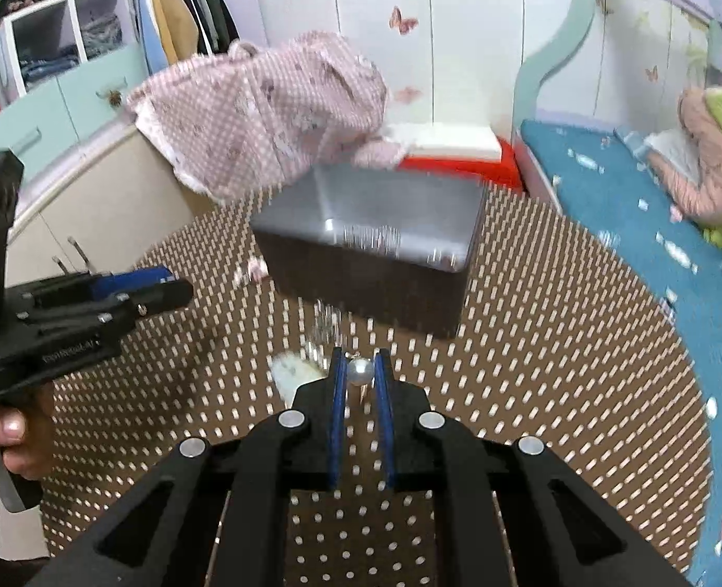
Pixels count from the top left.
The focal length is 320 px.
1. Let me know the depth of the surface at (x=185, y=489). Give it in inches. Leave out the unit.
1.9
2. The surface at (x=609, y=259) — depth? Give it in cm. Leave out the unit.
22.9
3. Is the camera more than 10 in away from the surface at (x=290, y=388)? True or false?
false
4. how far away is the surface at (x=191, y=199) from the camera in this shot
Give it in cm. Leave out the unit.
99.5
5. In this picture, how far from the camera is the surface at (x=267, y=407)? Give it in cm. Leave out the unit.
18.4
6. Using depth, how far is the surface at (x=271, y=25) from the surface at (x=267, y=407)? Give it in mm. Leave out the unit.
1563
